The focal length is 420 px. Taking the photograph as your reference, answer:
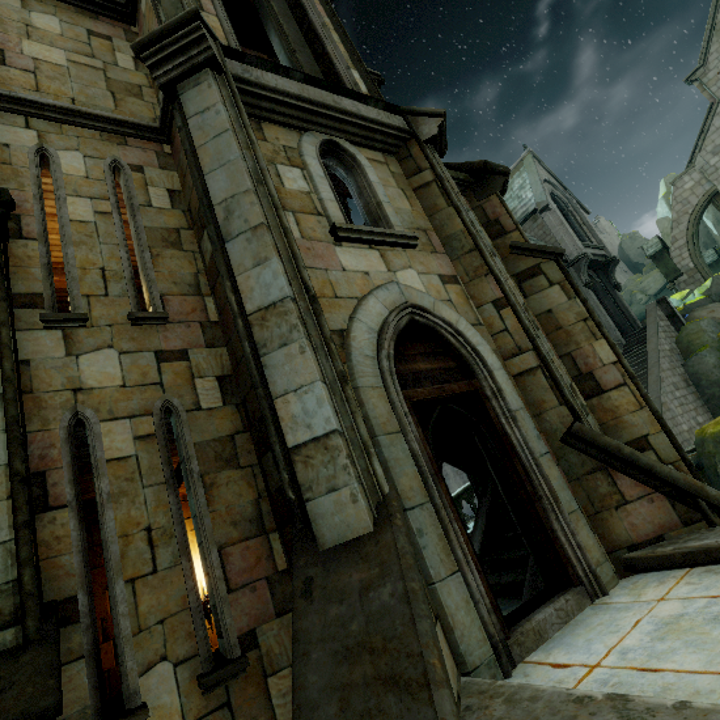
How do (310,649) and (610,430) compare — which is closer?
(310,649)

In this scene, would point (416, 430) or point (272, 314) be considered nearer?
point (272, 314)

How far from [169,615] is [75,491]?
1.62 m

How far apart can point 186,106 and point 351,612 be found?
225 inches

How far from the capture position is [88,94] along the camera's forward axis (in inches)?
285

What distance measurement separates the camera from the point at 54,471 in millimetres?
4294

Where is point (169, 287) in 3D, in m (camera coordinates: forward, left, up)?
(6.11, 2.80, 1.06)

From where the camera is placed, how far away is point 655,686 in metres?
2.75

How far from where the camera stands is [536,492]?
5023 mm

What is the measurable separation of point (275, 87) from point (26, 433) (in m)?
5.50

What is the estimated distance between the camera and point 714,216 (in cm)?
4255

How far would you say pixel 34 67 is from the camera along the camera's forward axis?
274 inches

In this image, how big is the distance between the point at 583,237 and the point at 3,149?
3061 centimetres

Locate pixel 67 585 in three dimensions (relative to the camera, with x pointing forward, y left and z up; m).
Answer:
(3.89, 2.81, -2.17)

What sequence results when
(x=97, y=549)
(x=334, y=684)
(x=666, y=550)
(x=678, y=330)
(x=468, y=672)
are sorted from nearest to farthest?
1. (x=334, y=684)
2. (x=468, y=672)
3. (x=666, y=550)
4. (x=97, y=549)
5. (x=678, y=330)

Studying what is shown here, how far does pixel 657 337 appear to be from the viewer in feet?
69.2

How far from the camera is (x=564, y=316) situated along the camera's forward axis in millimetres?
7995

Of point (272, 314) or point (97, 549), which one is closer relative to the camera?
point (272, 314)

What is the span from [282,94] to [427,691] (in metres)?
7.06

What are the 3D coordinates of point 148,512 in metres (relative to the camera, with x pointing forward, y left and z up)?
(4.53, 2.34, -1.69)

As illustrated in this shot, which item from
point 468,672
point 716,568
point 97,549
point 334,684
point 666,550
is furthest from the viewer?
point 97,549

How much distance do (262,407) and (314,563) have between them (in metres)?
1.46

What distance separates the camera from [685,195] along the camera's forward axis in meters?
28.8
